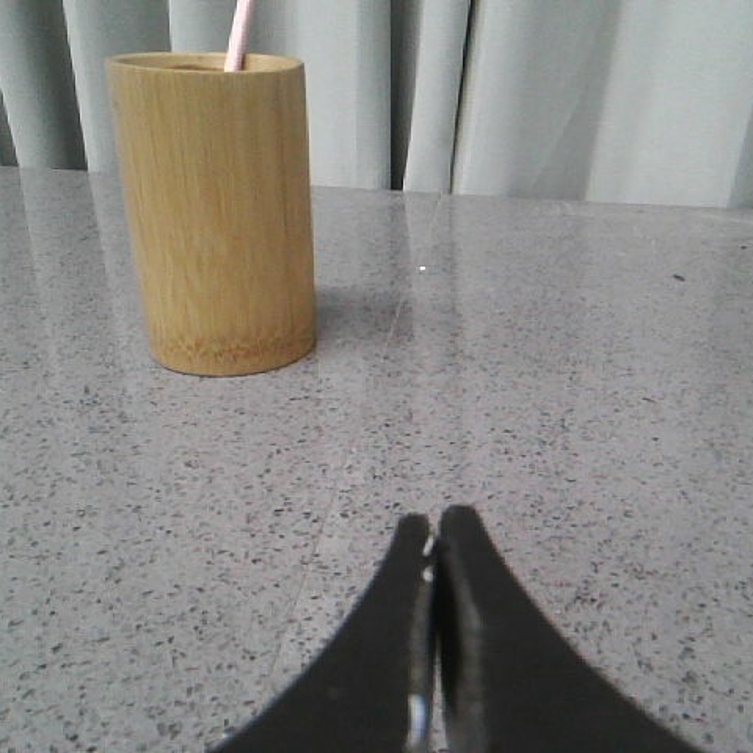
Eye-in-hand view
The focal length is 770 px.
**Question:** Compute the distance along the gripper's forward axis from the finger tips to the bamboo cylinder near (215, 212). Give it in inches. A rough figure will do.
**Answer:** 8 in

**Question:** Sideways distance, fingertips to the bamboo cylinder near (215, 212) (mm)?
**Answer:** left: 90 mm

